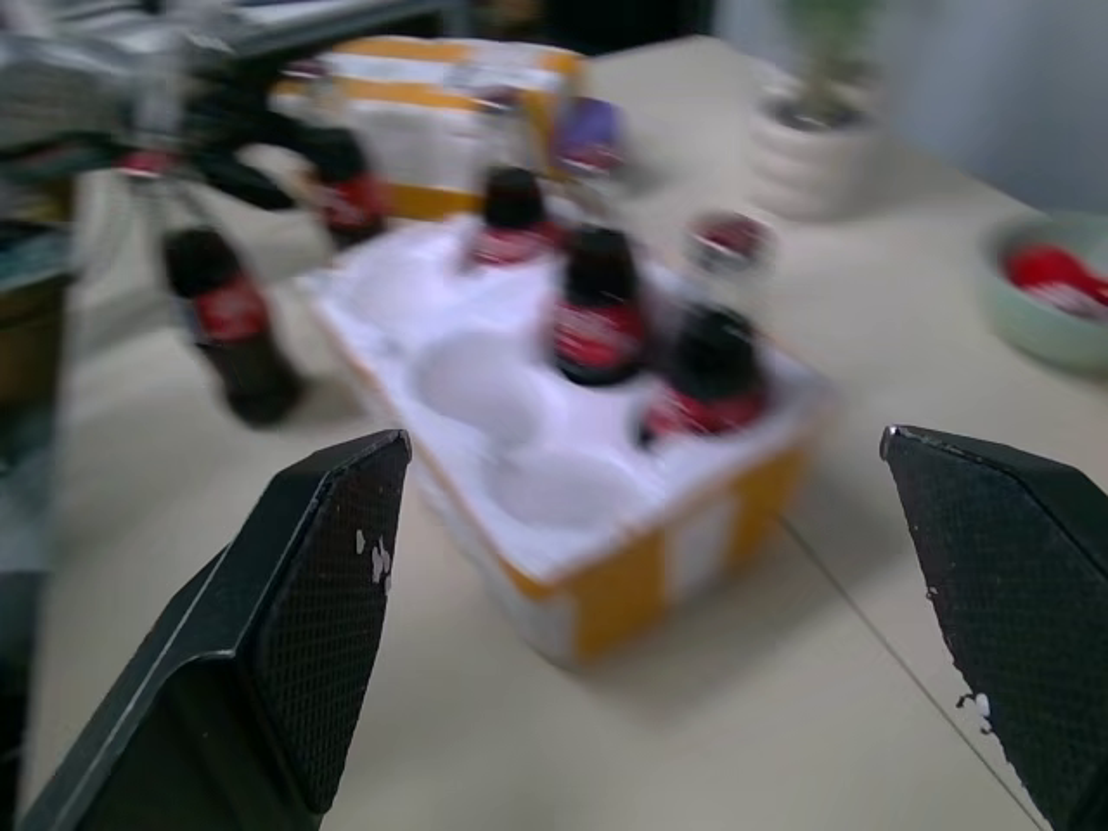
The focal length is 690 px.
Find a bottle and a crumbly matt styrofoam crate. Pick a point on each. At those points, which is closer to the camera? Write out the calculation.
Bottle: at (220, 302), depth: about 39.0 cm
Crumbly matt styrofoam crate: at (591, 532), depth: about 26.2 cm
Compare the depths: 26.2 < 39.0
Closer: crumbly matt styrofoam crate
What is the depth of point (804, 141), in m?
0.57
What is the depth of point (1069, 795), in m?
0.06
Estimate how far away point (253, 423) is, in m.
0.46
